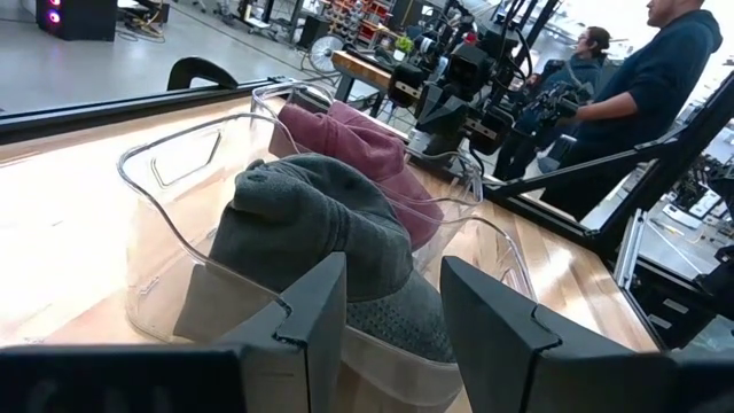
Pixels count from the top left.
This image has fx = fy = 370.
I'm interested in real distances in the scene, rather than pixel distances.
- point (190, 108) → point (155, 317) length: 42 cm
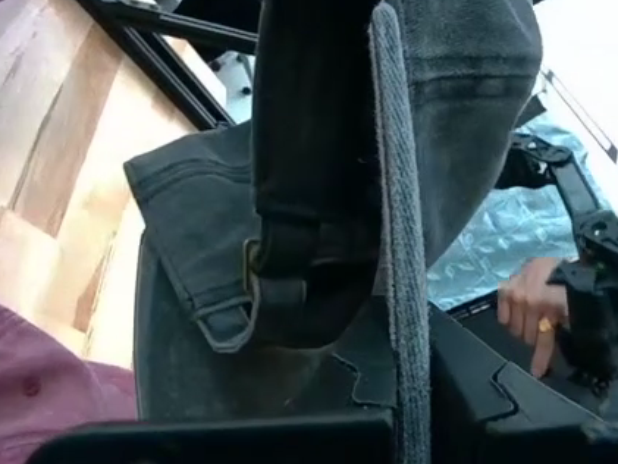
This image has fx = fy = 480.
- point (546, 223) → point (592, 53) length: 195 cm
